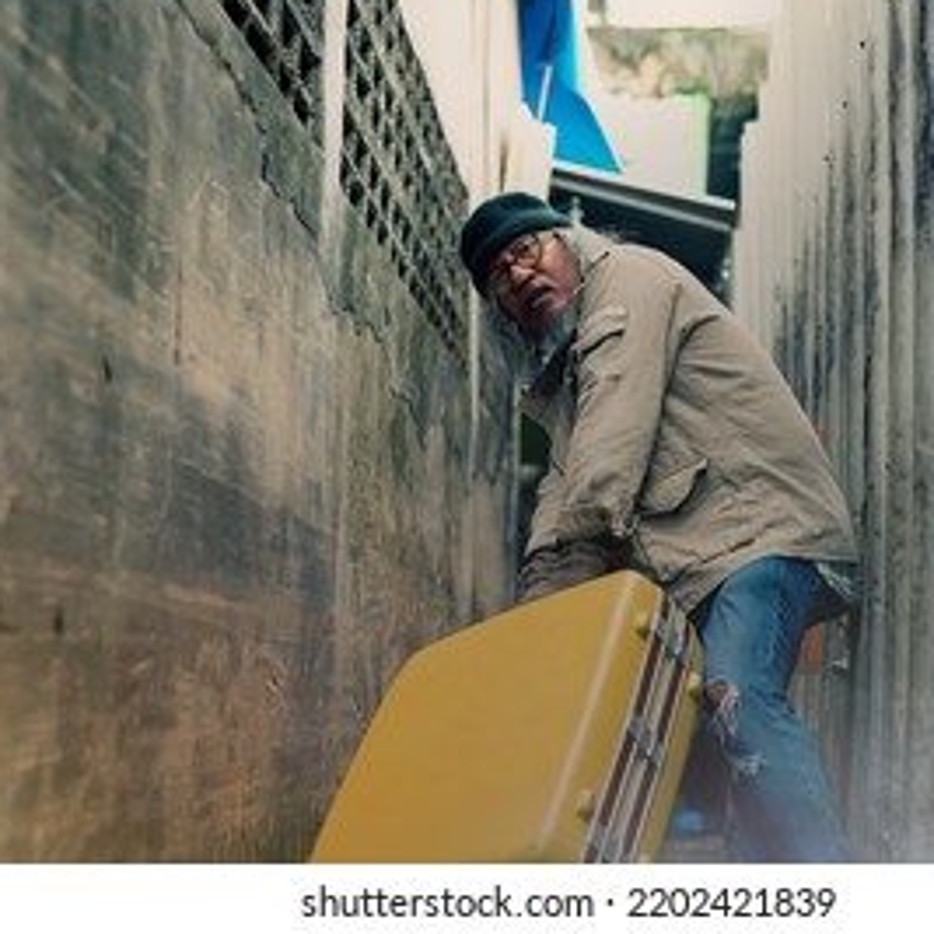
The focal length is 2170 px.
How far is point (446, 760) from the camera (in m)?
2.860
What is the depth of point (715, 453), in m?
3.522
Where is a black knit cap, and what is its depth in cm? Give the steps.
Pixel: (505, 229)
Edge pixels: (463, 253), (543, 201)
Span in the image = sqrt((543 - 463)**2 + (253 - 201)**2) = 95 px
True span ~ 16.1 cm
Distance = focal length * true span / span in the image = 2170 * 16.1 / 95 = 367.8 cm
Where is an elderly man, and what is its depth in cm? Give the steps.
Pixel: (680, 487)
Edge pixels: (540, 201), (848, 858)
Span in the image = sqrt((848 - 540)**2 + (858 - 201)**2) = 726 px
True span ~ 116.6 cm
Distance = focal length * true span / span in the image = 2170 * 116.6 / 726 = 348.5 cm
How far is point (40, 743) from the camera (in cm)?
262.9
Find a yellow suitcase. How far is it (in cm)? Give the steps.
Pixel: (529, 739)
Edge pixels: (313, 851), (697, 652)
Span in the image = sqrt((697 - 313)**2 + (851 - 652)**2) = 433 px
True span ~ 57.7 cm
Distance = focal length * true span / span in the image = 2170 * 57.7 / 433 = 289.2 cm
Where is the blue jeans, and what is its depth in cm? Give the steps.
Pixel: (767, 715)
Edge pixels: (753, 564), (785, 862)
Span in the image = sqrt((785 - 753)**2 + (862 - 564)**2) = 300 px
True span ~ 45.4 cm
Distance = focal length * true span / span in the image = 2170 * 45.4 / 300 = 328.4 cm
